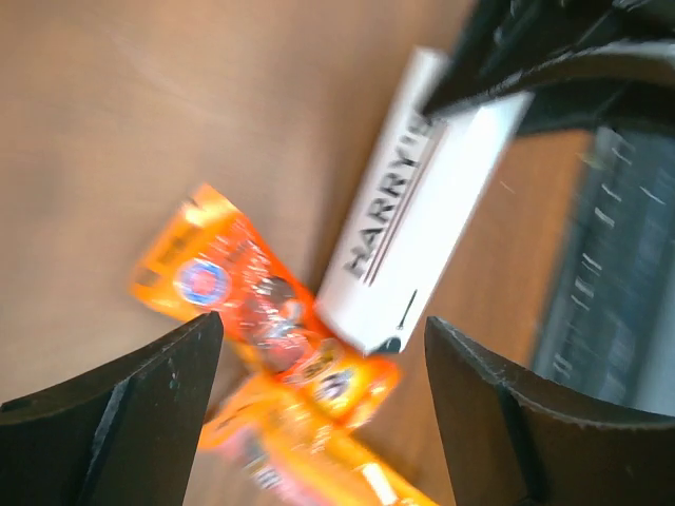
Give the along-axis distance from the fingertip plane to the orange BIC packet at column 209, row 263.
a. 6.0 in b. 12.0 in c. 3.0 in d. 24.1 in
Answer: c.
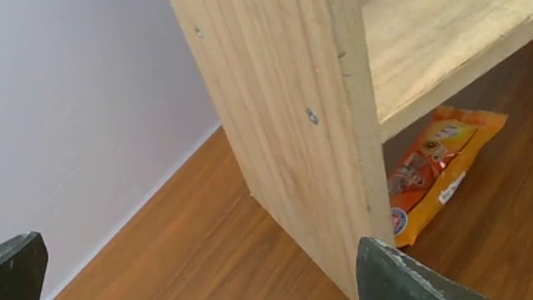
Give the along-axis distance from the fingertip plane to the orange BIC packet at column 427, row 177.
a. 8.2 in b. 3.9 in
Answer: a.
